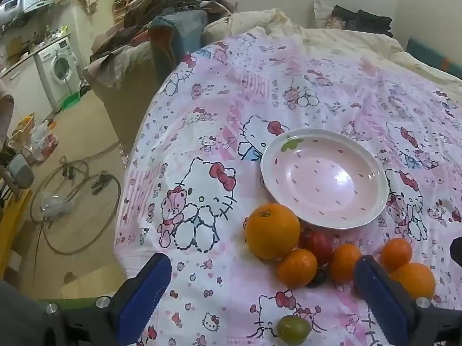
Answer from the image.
**Question:** If a gripper is opened to exactly fit the green fruit at 293,328 and then used on the biggest orange at 271,227, would the opening be too narrow or too wide?
**Answer:** too narrow

**Question:** Which of the biggest orange at 271,227 or the green fruit at 293,328 would be the wrong answer to 'which is bigger in real life?'
**Answer:** the green fruit

